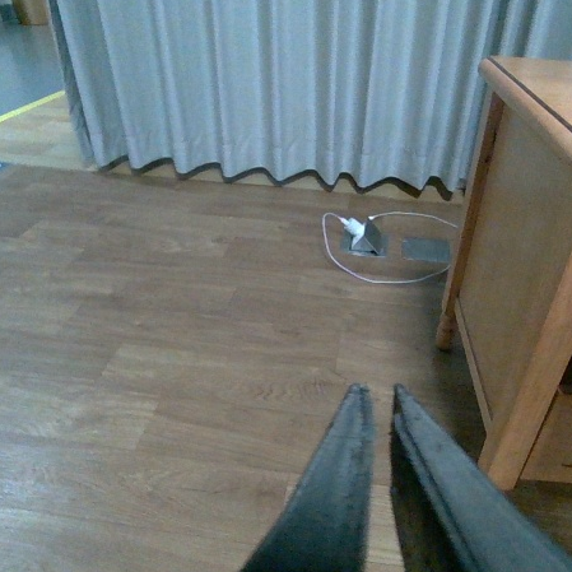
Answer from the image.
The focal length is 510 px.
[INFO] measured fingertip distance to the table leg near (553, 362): 449 mm
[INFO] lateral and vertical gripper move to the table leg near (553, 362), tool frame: 217 mm right / 226 mm down
